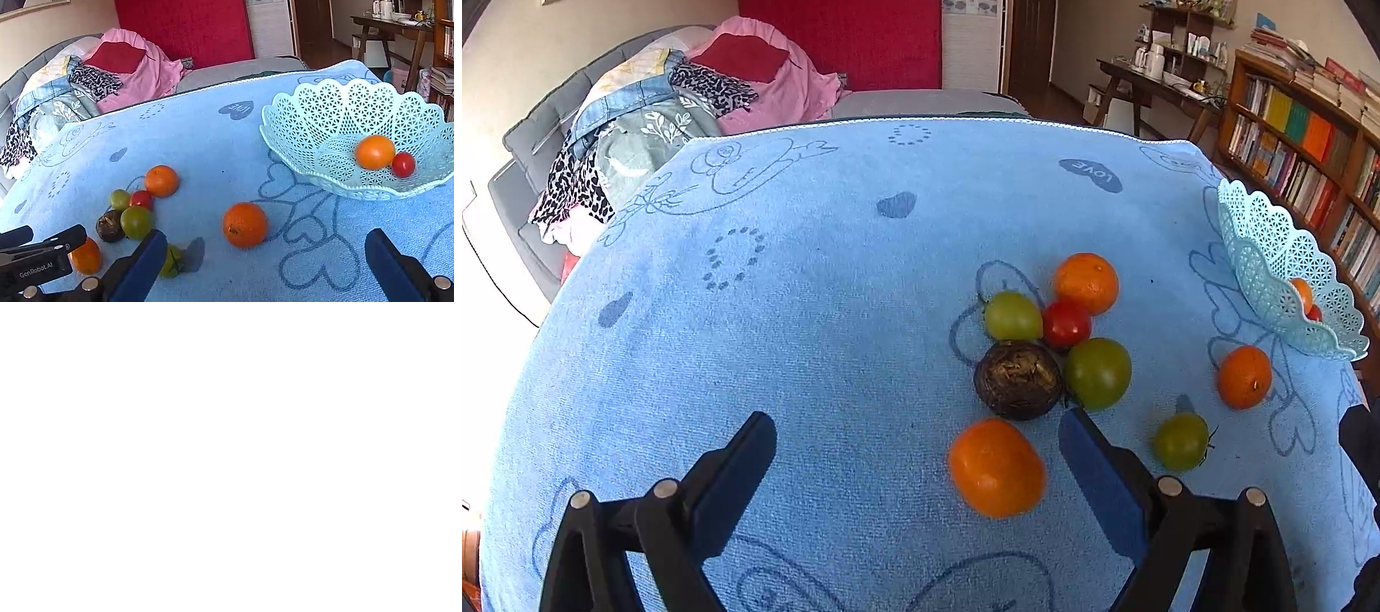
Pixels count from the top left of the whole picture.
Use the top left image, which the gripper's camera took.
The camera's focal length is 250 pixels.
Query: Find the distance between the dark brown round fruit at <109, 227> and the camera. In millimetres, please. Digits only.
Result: 211
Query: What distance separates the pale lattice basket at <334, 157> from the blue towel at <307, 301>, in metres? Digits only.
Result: 0.162
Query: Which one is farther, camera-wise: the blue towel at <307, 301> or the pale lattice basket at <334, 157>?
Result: pale lattice basket
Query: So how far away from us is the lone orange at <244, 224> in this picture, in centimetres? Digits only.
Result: 18.6
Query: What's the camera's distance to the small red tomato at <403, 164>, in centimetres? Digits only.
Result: 21.6
